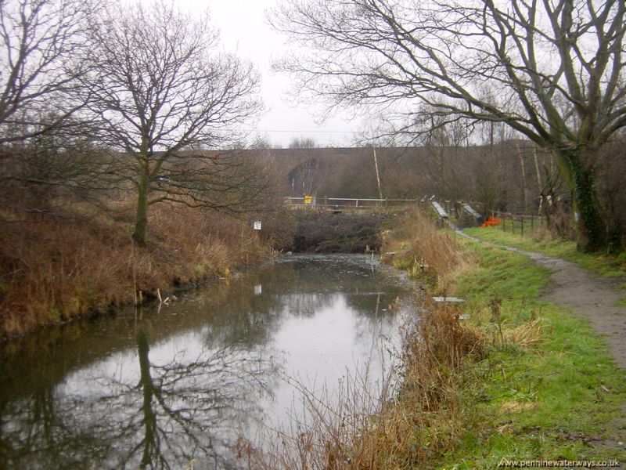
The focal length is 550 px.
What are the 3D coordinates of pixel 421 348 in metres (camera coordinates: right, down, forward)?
(1.63, 1.70, 8.23)

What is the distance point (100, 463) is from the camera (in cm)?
682

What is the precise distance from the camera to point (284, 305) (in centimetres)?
1731

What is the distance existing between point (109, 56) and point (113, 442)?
42.3 ft

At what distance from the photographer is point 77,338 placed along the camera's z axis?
12.5 m

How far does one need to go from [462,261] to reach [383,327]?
19.7 ft

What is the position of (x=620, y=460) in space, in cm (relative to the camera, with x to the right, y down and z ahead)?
(238, 175, 424)

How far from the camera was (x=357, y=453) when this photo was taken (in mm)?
5117

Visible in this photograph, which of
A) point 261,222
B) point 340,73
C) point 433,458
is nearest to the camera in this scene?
point 433,458

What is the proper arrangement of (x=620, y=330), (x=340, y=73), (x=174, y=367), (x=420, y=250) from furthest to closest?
(x=420, y=250) → (x=340, y=73) → (x=174, y=367) → (x=620, y=330)

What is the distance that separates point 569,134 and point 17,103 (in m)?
13.2

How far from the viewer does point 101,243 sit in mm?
17250

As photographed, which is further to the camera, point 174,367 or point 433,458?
point 174,367

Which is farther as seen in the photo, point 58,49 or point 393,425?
point 58,49

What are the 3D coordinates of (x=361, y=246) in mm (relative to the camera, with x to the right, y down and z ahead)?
(3383, 785, 37812)

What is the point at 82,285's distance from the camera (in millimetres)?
14508

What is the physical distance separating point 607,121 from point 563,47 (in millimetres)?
2064

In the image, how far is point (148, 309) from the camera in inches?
629

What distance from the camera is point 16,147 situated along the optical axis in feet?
42.0

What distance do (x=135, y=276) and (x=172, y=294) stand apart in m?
1.54

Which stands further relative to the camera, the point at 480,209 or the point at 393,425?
the point at 480,209

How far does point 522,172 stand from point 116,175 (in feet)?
86.6

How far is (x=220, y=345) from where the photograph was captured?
490 inches
